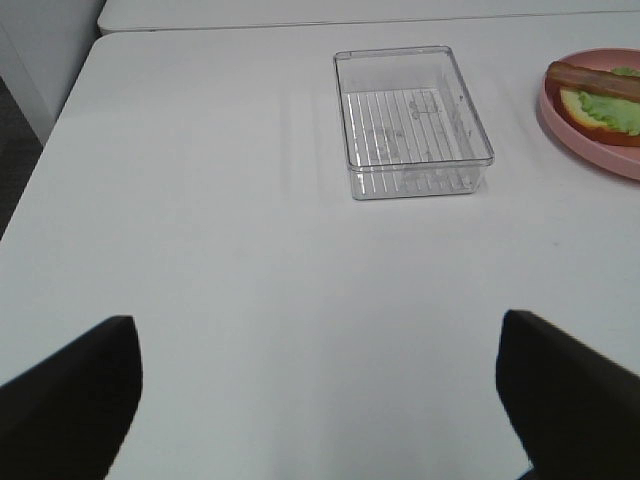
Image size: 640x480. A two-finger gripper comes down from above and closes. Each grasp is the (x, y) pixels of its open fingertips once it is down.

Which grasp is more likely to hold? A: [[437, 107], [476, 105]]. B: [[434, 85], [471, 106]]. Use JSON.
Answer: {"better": "A", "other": "off_balance"}

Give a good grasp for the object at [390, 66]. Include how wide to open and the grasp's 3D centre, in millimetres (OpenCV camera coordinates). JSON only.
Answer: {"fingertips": [[428, 95], [476, 96]], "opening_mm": 52, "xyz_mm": [148, -134, 545]}

